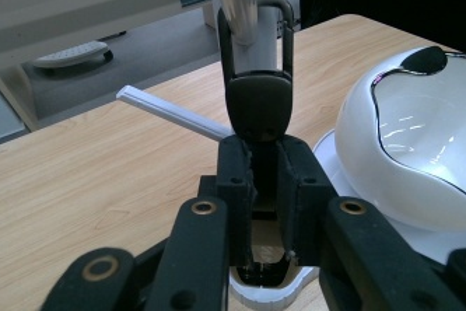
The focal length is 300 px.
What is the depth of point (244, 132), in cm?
10.7
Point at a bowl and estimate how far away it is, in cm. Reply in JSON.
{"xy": [430, 132], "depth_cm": 25.6}
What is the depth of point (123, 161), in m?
0.327
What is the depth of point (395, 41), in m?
0.462
